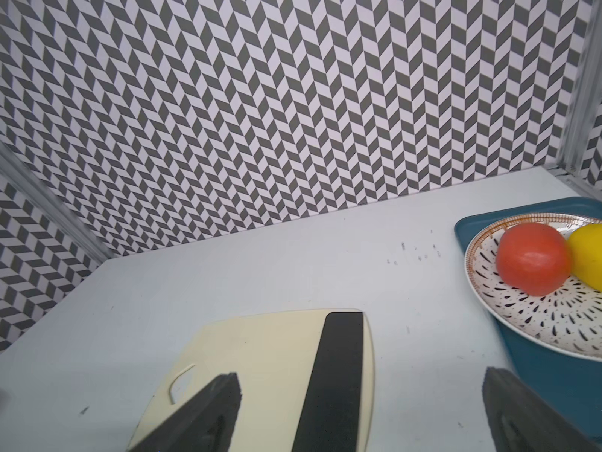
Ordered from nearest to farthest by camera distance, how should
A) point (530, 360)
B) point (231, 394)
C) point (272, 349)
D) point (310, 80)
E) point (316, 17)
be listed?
point (231, 394) < point (530, 360) < point (272, 349) < point (316, 17) < point (310, 80)

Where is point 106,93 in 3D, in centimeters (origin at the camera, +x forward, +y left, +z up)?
(53.5, 37.0, 23.6)

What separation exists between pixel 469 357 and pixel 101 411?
1.562ft

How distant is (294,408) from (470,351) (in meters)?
0.201

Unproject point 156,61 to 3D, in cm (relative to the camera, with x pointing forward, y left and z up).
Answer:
(48.9, 25.4, 27.4)

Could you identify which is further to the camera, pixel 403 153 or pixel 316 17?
pixel 403 153

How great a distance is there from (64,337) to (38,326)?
0.417 feet

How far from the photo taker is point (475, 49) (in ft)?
1.357

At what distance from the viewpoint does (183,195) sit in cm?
65.4

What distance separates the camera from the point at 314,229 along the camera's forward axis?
0.557 metres

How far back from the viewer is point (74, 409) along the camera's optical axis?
38.9cm

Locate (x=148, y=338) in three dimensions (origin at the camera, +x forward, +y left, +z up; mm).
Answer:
(450, 250, -175)

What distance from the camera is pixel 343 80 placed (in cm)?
46.9

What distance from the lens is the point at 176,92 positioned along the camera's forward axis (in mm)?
516

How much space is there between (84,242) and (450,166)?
0.956 meters

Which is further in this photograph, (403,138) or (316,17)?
(403,138)

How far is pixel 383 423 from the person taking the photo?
242mm

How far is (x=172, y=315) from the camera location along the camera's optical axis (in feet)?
1.571

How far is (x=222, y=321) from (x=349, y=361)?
0.707ft

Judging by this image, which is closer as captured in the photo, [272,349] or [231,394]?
[231,394]

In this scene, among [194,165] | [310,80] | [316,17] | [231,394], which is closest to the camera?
[231,394]

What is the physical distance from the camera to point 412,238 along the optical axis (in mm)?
435

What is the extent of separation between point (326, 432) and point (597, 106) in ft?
2.224
